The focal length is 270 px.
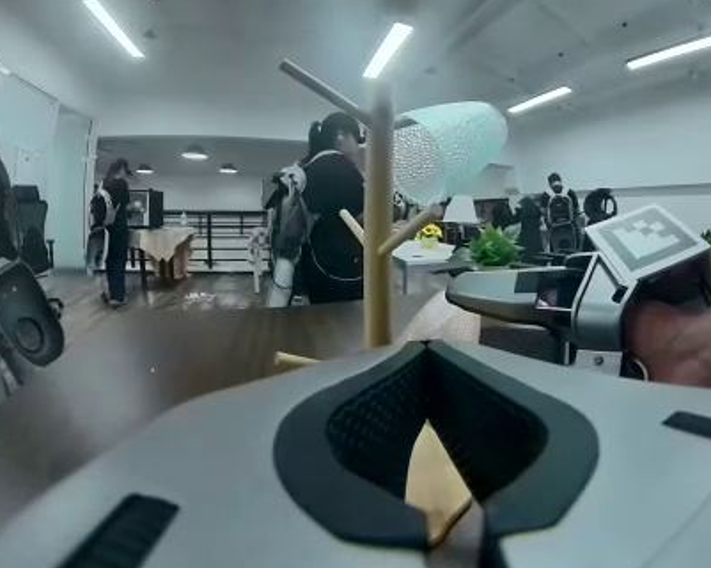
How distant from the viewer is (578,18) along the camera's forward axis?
4.516ft

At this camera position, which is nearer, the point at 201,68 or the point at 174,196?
the point at 201,68

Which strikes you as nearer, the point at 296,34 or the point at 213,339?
the point at 213,339

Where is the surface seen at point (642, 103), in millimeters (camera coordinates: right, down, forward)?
(4322, -2518, 1963)

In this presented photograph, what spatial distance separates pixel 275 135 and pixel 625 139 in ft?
18.683

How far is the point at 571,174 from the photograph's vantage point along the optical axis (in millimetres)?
3551

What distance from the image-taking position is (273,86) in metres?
3.424

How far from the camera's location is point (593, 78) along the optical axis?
2.253 m

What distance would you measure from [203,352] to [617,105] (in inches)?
220.21

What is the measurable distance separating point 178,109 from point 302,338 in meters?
4.542

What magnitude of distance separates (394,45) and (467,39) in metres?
1.320

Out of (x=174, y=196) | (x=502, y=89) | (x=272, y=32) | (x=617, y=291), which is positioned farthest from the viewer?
(x=174, y=196)

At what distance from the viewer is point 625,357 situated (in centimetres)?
10.8

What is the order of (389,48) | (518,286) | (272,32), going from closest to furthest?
(518,286) → (389,48) → (272,32)

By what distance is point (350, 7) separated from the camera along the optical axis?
2208 mm

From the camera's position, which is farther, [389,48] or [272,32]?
[272,32]

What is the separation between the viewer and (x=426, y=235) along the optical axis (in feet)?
5.766

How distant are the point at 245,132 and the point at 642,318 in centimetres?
457.1

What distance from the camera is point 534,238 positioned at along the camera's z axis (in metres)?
2.037

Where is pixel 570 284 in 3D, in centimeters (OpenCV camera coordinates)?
(14.5, 0.8, 15.0)

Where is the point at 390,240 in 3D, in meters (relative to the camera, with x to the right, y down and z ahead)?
(0.023, -0.028, 0.174)

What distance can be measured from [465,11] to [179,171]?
5706 millimetres

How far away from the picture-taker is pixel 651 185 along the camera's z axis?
2300 millimetres
